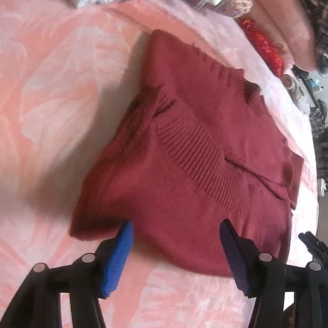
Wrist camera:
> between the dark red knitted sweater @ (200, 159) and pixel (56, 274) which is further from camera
The dark red knitted sweater @ (200, 159)
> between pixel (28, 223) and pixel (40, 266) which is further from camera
Pixel (28, 223)
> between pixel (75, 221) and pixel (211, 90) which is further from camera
Pixel (211, 90)
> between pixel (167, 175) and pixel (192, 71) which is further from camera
Pixel (192, 71)
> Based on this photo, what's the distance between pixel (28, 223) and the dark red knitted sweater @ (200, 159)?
~22.5 cm
